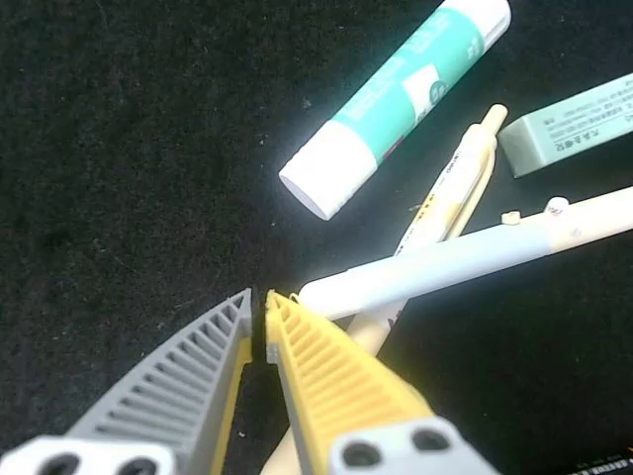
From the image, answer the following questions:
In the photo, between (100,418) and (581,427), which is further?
(581,427)

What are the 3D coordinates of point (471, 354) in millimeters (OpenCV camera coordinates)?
(50, 37, 137)

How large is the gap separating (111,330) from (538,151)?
0.136m

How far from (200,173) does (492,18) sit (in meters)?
0.098

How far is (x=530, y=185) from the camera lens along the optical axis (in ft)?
0.469

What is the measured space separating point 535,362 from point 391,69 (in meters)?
0.098

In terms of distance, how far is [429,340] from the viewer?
0.449 feet

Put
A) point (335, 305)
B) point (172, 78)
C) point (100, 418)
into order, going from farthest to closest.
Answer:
point (172, 78) > point (335, 305) > point (100, 418)

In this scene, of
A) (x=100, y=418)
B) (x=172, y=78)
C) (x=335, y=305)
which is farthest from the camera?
(x=172, y=78)

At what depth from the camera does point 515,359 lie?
0.137 metres

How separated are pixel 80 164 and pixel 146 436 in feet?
0.304

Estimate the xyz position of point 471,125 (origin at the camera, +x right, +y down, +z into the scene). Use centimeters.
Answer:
(5.3, -3.4, 14.4)

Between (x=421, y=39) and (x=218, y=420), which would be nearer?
(x=218, y=420)

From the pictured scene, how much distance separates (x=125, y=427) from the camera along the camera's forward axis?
0.079 meters

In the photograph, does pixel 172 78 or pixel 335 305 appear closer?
pixel 335 305

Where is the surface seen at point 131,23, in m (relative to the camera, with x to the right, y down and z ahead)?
(-0.055, -0.066, 0.144)

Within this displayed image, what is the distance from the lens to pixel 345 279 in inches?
4.76

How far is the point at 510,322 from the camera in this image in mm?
138

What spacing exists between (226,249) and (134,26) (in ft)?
0.254

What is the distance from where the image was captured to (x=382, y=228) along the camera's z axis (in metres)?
0.140

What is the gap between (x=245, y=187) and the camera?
14.0 cm

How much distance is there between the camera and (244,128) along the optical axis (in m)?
0.142

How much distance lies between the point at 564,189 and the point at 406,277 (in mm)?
63
